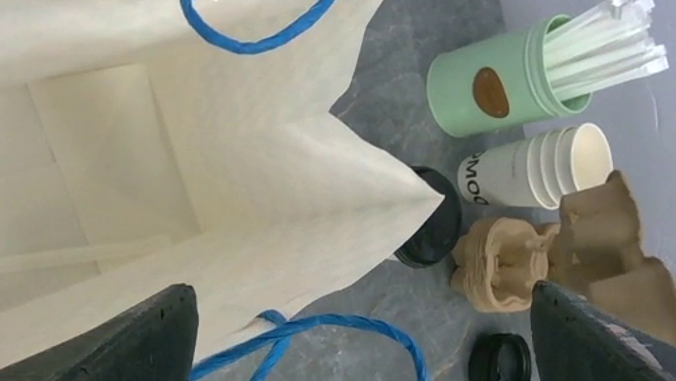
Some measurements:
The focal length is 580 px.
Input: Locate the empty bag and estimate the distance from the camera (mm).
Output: (45,165), 425 mm
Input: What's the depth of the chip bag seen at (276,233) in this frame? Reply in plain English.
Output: I don't see a chip bag.
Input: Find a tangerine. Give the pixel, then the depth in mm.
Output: This photo doesn't show any tangerine.
